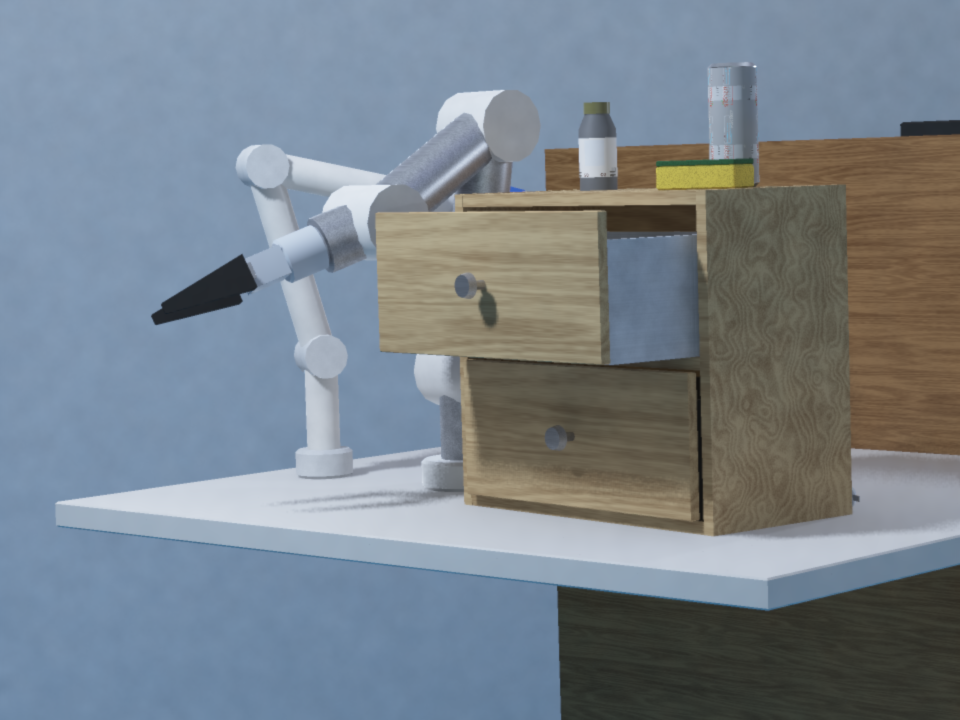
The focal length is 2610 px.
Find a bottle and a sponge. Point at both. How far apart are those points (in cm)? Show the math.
Bottle: at (597, 148), depth ≈ 292.4 cm
Sponge: at (705, 174), depth ≈ 273.7 cm
Offset across the image ≈ 11.3 cm
Depth offset = 292.4 − 273.7 = 18.7 cm
Total distance = √(offset across the image² + depth offset²) = √(11.3² + 18.7²) = 21.8 cm
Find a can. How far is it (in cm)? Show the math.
Pixel: (733, 112)
Edge pixels: (709, 125), (757, 124)
Size in pixels = √((757 − 709)² + (125 − 124)²) = 48 px
Physical size ≈ 5.1 cm
Distance from the camera = focal length × physical size / size in pixels = 2610 × 5.1 / 48 = 277.3 cm
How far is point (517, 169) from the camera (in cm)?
540.1
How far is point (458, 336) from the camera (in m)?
2.740
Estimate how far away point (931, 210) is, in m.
3.289
